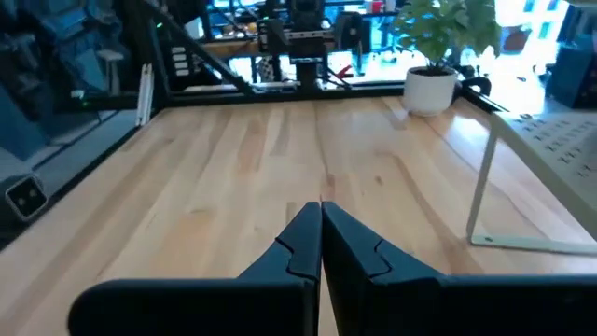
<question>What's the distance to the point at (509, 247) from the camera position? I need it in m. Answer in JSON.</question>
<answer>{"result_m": 0.301}</answer>
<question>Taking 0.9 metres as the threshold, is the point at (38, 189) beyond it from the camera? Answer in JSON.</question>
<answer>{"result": false}</answer>
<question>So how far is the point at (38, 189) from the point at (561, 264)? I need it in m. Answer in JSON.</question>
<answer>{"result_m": 0.591}</answer>
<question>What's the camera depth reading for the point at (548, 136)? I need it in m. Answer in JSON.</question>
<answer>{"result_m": 0.215}</answer>
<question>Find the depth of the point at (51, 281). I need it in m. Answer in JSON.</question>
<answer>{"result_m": 0.296}</answer>
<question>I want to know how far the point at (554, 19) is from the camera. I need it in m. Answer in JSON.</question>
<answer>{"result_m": 3.304}</answer>
